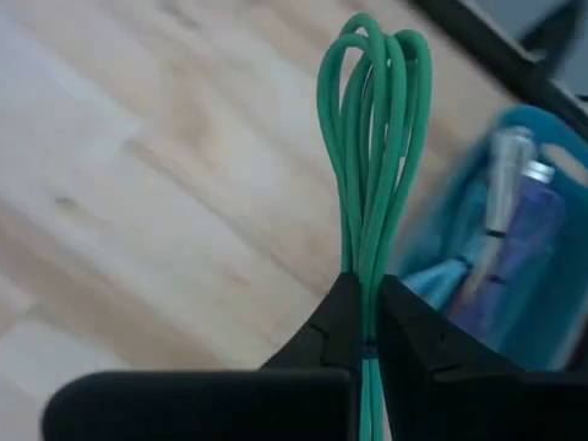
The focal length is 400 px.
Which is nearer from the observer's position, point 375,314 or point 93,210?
point 375,314

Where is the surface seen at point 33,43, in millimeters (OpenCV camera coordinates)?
(-175, -119, 286)

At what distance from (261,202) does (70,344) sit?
0.15 meters

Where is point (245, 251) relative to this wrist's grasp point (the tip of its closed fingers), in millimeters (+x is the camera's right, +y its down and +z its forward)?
(-54, 2, 177)

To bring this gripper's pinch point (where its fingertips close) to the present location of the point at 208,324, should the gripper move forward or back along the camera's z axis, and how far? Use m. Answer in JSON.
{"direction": "forward", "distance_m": 0.166}

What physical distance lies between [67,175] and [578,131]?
405 mm

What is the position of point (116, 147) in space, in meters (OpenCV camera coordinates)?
(-0.119, -0.050, 0.283)

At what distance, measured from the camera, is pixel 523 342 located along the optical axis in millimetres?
290

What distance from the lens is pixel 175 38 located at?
30.0 centimetres

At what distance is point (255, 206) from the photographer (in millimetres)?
290

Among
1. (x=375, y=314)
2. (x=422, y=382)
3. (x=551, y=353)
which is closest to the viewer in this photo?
(x=422, y=382)

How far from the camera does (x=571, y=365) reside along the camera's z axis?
0.30 m

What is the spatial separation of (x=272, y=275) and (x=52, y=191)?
0.15m

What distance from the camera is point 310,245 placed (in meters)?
0.29

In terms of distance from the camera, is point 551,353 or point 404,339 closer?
point 404,339

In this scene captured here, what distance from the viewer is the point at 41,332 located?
26.0 centimetres

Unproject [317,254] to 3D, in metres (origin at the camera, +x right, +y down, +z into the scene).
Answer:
(0.018, 0.025, 0.291)

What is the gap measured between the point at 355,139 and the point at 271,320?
0.20 m

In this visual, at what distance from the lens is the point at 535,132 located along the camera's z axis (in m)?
0.27

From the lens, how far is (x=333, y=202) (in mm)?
298

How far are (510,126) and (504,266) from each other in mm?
103

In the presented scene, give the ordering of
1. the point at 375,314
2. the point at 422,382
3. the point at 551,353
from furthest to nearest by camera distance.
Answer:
the point at 551,353 > the point at 375,314 > the point at 422,382

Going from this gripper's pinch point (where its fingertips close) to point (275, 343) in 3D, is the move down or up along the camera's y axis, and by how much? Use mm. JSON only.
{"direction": "down", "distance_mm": 66}

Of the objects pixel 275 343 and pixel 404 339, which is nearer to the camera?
pixel 404 339

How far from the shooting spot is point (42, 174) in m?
0.27

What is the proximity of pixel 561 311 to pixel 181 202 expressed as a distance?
0.943ft

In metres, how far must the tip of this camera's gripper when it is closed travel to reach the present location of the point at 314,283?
0.18
